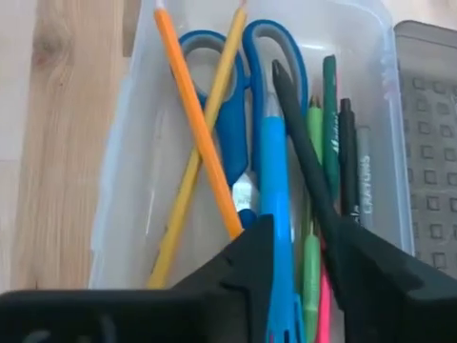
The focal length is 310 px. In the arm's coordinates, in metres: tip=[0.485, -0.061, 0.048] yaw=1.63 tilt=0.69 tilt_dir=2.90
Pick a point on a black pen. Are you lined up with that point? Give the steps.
Black pen: pixel (301, 143)
Spot straight below the gripper: (281, 235)
Error right in the picture ≈ 0.011 m
Error up in the picture ≈ 0.045 m
Picture right, in the arm's axes = (cos(yaw), sin(yaw)) = (cos(1.63), sin(1.63)) = (-0.059, 0.998)
Picture up, in the arm's axes = (-sin(yaw), cos(yaw)) = (-0.998, -0.059)
Move = error right × picture right + error up × picture up = 0.011 × (-0.059, 0.998) + 0.045 × (-0.998, -0.059) = (-0.046, 0.008) m
New position = tip + move = (0.485, -0.061) + (-0.046, 0.008) = (0.439, -0.053) m
Length of the move = √((-0.046)² + 0.008²) = 0.047 m
Lined up (within 0.02 m)? 0.047 ≥ 0.02, so no
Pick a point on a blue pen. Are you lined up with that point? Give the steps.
Blue pen: pixel (273, 181)
Spot straight below the gripper: (281, 235)
Error right in the picture ≈ -0.004 m
Error up in the picture ≈ 0.025 m
Picture right, in the arm's axes = (cos(yaw), sin(yaw)) = (cos(1.63), sin(1.63)) = (-0.059, 0.998)
Picture up, in the arm's axes = (-sin(yaw), cos(yaw)) = (-0.998, -0.059)
Move = error right × picture right + error up × picture up = -0.004 × (-0.059, 0.998) + 0.025 × (-0.998, -0.059) = (-0.025, -0.005) m
New position = tip + move = (0.485, -0.061) + (-0.025, -0.005) = (0.460, -0.066) m
Length of the move = √((-0.025)² + (-0.005)²) = 0.025 m
Lined up (within 0.02 m)? 0.025 ≥ 0.02, so no
